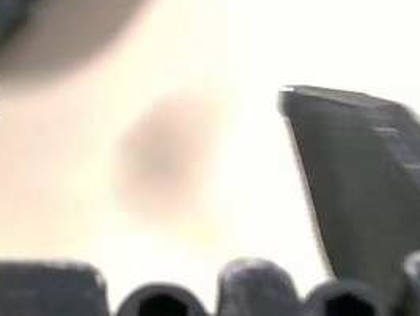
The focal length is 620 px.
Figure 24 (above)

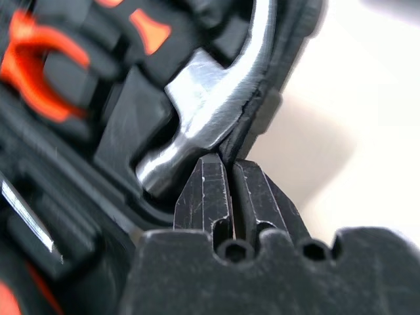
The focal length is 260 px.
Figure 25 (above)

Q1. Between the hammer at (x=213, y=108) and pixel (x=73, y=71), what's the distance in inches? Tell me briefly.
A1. 3.7 inches

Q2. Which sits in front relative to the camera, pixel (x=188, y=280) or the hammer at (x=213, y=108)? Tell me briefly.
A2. Pixel (x=188, y=280), it seems.

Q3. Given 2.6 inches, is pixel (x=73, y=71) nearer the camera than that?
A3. No.

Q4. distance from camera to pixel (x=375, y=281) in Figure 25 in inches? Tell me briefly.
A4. 1.7 inches.

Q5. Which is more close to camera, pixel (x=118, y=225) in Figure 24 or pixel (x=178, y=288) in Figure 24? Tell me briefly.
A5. Closer: pixel (x=178, y=288) in Figure 24

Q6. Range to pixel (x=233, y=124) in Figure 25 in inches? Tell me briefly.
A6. Depth: 3.9 inches.

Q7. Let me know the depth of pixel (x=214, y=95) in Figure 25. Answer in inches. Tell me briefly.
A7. The depth is 3.9 inches.

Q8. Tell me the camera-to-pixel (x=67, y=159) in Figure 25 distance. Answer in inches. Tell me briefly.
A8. Around 5.3 inches.

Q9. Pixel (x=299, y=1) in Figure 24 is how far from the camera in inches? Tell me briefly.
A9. The depth is 5.8 inches.

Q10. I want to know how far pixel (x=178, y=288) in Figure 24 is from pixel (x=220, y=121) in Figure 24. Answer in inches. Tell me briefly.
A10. It's about 3.2 inches.

